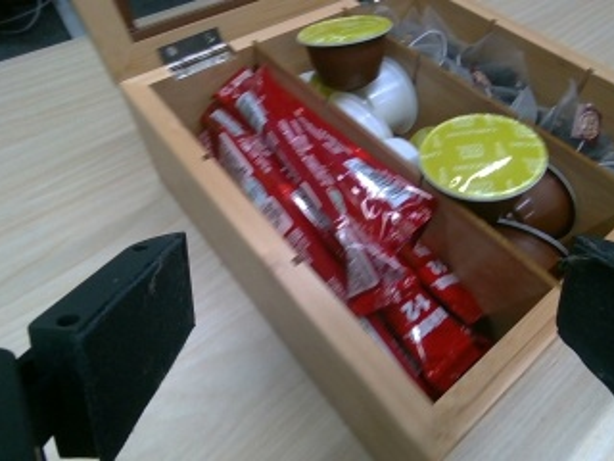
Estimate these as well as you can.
depth reading for the red sachets at (344, 210) (cm): 17.5
3D distance between pixel (338, 306) and the red sachets at (344, 210) (cm): 4.5
the capsule at (484, 160) z distance from camera (cm): 17.4
direct distance the capsule at (484, 160)–pixel (515, 206) (cm): 2.5
